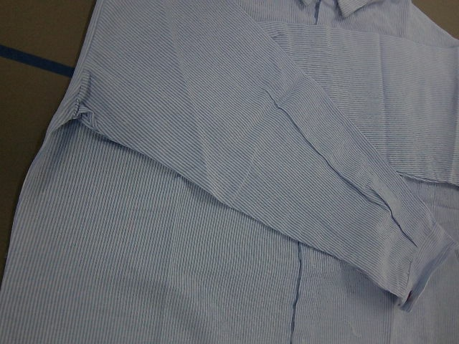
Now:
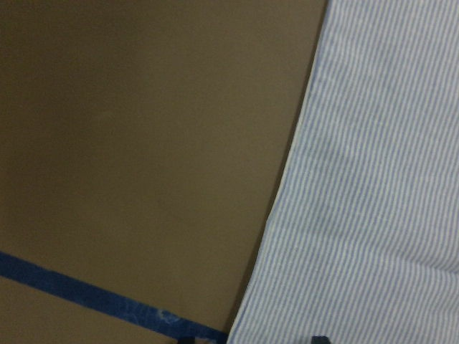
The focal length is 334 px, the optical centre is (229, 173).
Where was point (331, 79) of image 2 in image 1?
out of view
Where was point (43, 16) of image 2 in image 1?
out of view
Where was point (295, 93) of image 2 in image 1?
out of view
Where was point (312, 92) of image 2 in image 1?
out of view
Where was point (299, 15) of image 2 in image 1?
out of view
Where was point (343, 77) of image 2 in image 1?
out of view
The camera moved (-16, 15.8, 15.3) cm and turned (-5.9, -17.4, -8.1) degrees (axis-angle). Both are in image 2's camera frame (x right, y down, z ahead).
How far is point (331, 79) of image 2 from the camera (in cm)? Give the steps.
Match in image 1: out of view, so can't triangulate
Depth ~ 15.2 cm
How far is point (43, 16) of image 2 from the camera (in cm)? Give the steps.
Match in image 1: out of view, so can't triangulate
Depth ~ 14.7 cm
